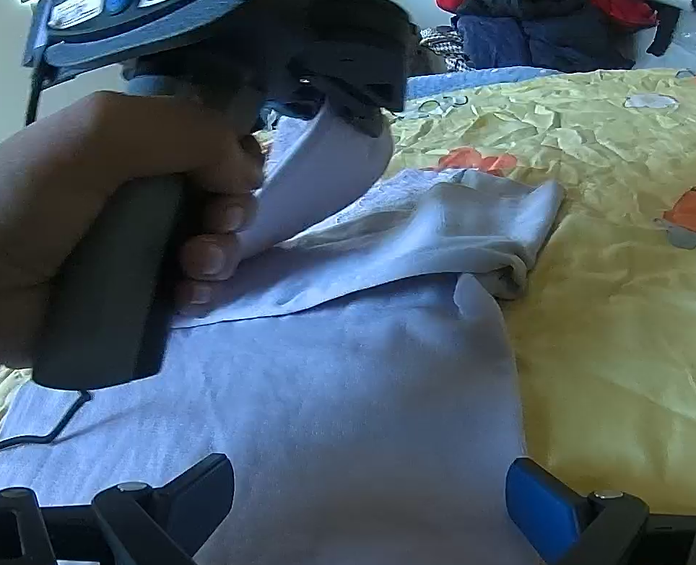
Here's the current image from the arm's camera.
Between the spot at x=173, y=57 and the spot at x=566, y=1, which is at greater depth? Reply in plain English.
Of the two, the spot at x=173, y=57 and the spot at x=566, y=1, the farther is the spot at x=566, y=1.
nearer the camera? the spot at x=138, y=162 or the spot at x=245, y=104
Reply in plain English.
Of the spot at x=245, y=104 and the spot at x=138, y=162, the one nearer the lens is the spot at x=138, y=162.
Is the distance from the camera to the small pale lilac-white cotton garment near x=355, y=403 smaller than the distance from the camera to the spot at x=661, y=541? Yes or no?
No
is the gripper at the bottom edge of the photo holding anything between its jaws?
no, its jaws are open and not gripping anything.
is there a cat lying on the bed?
no, there's no cat
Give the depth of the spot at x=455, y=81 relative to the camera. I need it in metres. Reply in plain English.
The spot at x=455, y=81 lies at roughly 0.834 m from the camera.
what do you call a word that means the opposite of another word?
an antonym
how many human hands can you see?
there is one human hand in view.
